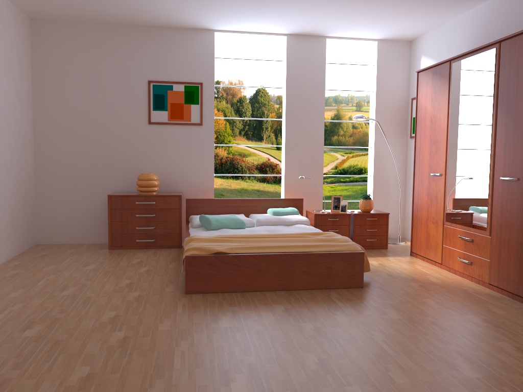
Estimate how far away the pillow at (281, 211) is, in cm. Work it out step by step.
Edges: (267, 212), (298, 211)
Physical size ≈ 37.0 cm
Size in pixels = √((298 - 267)² + (212 - 211)²) = 31 px
Focal length ≈ 450 px
Distance from the camera = focal length · physical size / size in pixels = 450 · 37.0 / 31 = 537.1 cm
